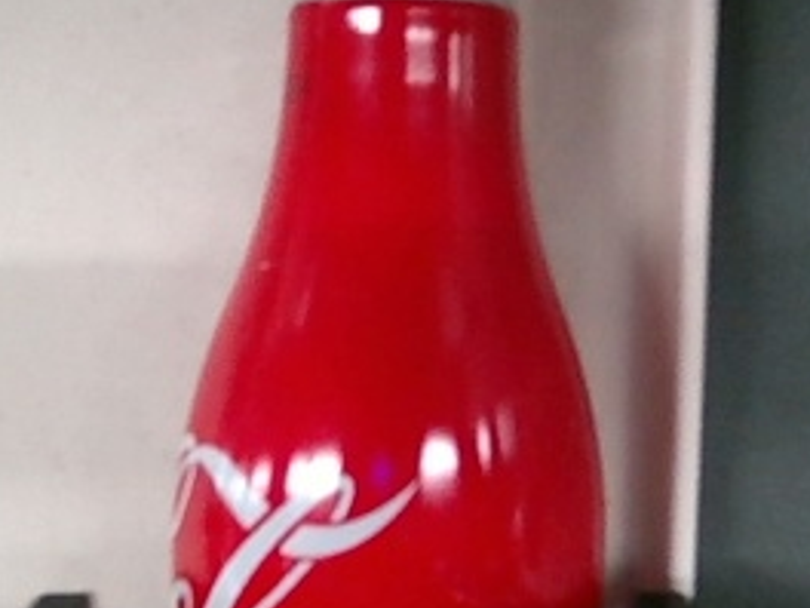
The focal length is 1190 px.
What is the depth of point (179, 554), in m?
0.136
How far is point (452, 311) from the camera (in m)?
0.128
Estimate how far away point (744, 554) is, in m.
0.172
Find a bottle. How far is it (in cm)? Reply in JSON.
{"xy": [391, 452], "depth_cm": 12.4}
